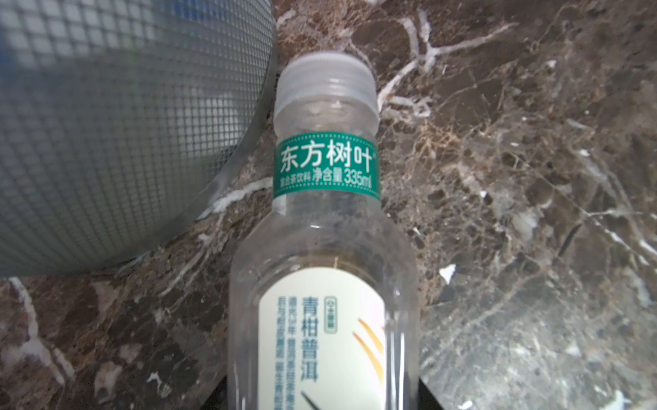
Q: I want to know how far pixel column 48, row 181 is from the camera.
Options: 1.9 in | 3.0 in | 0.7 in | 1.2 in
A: 3.0 in
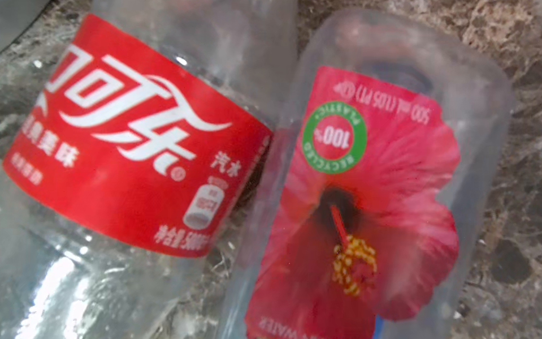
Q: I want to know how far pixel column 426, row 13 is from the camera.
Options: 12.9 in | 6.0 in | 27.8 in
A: 6.0 in
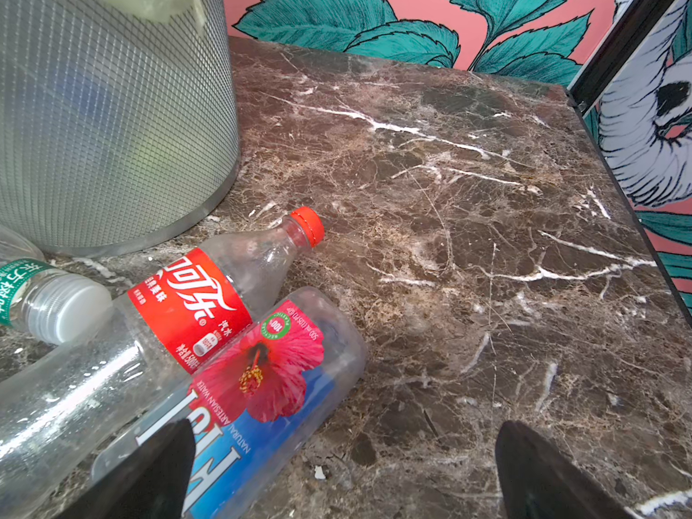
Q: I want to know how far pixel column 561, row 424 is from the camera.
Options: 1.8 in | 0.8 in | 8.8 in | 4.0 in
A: 8.8 in
